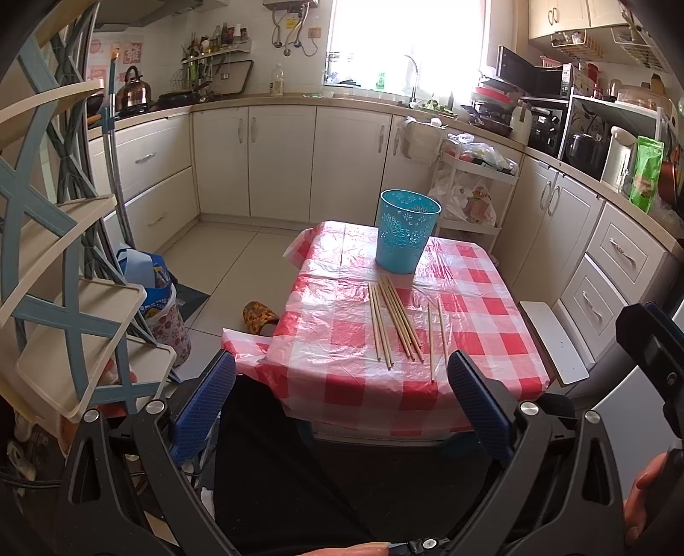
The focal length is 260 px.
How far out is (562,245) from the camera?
30.83 inches

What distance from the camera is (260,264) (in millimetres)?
1264

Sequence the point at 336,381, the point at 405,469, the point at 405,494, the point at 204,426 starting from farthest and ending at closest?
the point at 405,469, the point at 405,494, the point at 336,381, the point at 204,426

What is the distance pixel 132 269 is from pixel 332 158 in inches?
41.17

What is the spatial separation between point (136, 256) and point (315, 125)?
3.293 feet

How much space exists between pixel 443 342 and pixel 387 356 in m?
0.114

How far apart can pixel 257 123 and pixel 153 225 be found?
0.752 meters

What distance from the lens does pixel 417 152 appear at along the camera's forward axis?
1.065 m

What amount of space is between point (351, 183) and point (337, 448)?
1196mm

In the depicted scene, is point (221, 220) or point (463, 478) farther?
point (221, 220)

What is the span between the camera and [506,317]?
0.488m

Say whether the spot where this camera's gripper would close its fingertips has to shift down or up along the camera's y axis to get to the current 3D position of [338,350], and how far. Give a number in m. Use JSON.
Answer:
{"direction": "down", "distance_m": 0.076}

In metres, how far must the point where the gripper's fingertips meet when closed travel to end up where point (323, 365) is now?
0.254

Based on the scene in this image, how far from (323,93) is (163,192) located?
1.175 m

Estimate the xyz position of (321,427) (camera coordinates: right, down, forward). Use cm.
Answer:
(-5.4, 43.1, 66.9)

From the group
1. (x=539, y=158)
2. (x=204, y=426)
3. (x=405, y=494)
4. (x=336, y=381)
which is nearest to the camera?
(x=204, y=426)

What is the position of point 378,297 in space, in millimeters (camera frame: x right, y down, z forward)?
(74, 38, 508)

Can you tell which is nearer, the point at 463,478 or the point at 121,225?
the point at 463,478

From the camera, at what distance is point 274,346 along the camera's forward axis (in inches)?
14.93

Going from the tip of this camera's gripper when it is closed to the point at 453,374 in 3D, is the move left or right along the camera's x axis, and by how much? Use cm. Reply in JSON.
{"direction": "right", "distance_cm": 5.1}

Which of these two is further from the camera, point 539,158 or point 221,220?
point 221,220

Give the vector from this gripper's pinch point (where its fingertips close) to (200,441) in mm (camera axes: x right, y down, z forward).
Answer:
(-49, 23, -61)

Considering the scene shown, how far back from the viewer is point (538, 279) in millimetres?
944

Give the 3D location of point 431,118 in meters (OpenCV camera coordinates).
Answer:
(0.431, -0.749, 1.021)

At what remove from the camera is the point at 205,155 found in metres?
1.270

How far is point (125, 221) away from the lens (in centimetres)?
60.8

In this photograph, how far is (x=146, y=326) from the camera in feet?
1.755
